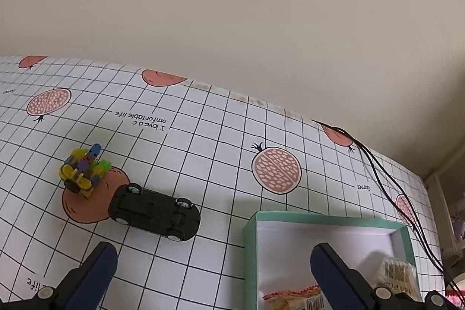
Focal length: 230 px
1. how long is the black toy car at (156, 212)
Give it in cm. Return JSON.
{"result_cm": 7.3}
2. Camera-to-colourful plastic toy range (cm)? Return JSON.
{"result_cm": 16.7}
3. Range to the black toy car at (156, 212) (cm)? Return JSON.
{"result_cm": 17.4}
